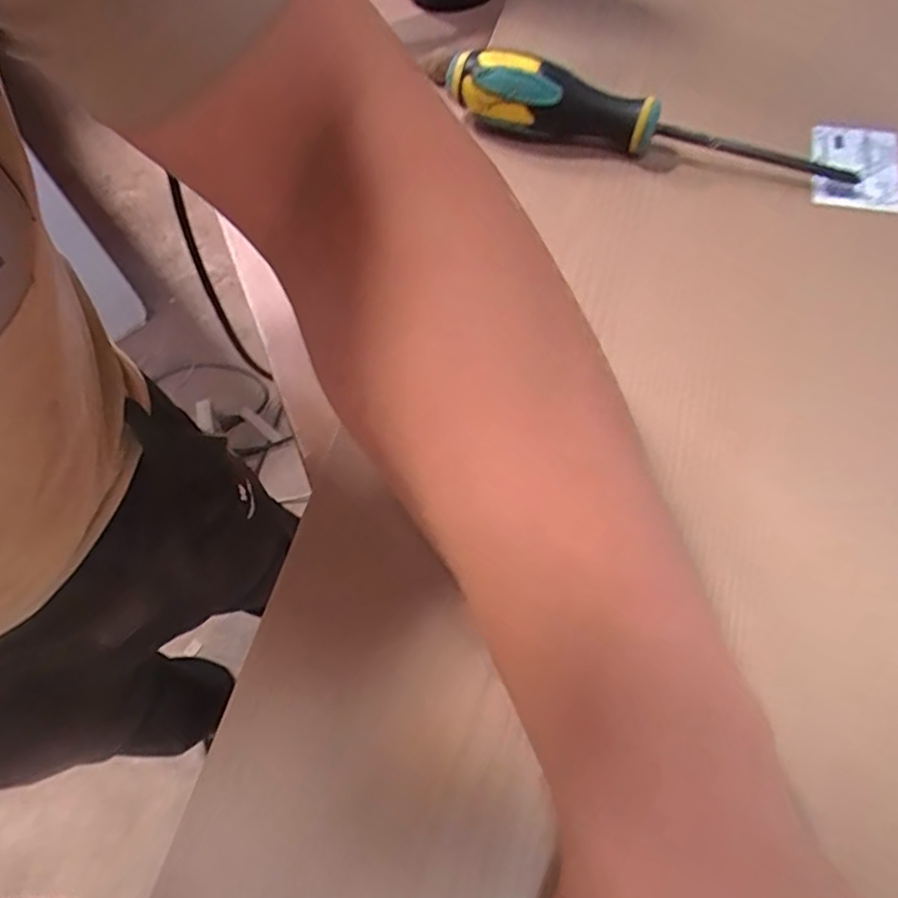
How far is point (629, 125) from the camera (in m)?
0.299
